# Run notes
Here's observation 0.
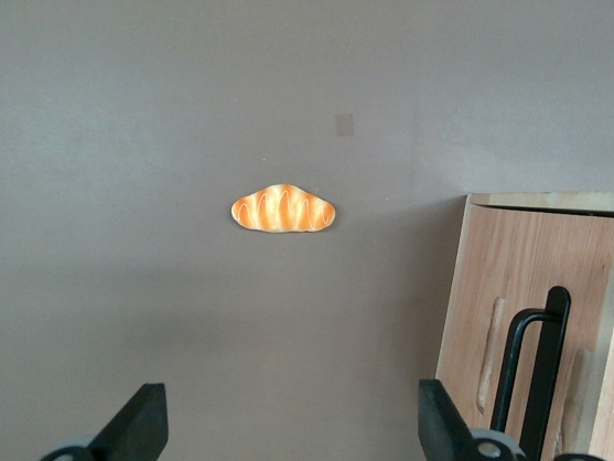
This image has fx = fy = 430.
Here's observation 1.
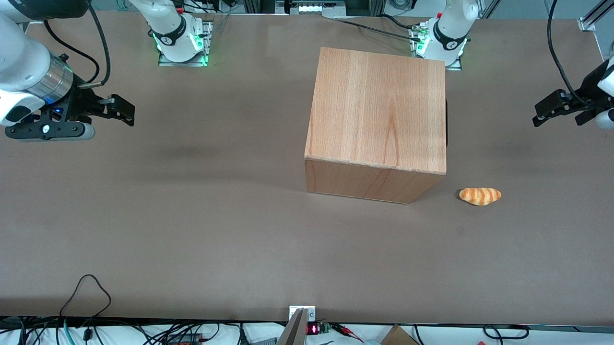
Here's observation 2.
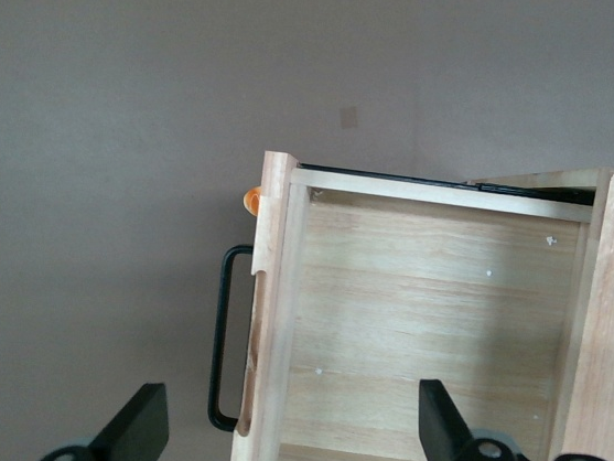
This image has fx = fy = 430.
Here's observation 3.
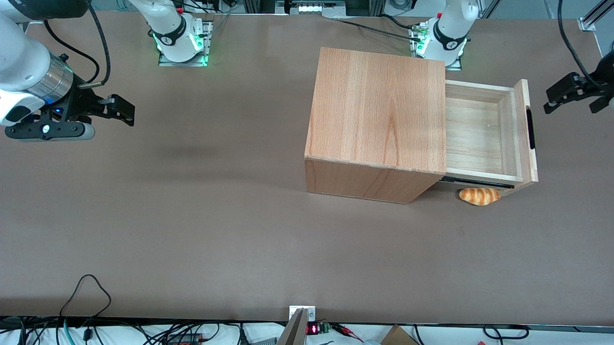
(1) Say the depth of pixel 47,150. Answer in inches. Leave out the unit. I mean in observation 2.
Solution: 24.9
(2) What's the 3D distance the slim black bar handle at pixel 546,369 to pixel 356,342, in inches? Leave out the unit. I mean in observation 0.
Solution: 11.7
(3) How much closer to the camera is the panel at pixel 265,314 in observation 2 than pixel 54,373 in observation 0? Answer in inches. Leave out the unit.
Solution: 11.6
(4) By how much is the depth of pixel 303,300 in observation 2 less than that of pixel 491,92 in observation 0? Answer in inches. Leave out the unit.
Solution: 5.7
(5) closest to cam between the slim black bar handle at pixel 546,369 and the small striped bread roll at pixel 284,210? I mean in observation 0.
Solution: slim black bar handle
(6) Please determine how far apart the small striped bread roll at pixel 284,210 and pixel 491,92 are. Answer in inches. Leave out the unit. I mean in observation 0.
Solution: 12.5
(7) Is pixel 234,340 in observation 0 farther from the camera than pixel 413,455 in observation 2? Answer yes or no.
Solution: Yes
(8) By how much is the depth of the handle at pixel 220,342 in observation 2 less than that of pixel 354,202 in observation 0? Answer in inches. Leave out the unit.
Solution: 8.1
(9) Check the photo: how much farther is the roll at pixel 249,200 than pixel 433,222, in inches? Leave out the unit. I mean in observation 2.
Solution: 7.6
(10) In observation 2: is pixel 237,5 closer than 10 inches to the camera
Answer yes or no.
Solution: No
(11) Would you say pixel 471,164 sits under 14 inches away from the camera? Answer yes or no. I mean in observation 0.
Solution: No
